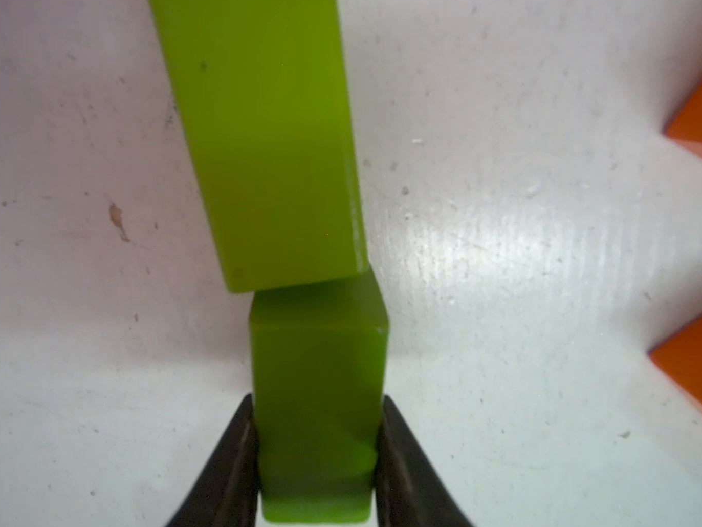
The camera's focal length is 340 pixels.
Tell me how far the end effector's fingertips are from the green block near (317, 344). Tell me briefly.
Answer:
Right now, the green block near (317, 344) is 3.6 centimetres from the gripper tips.
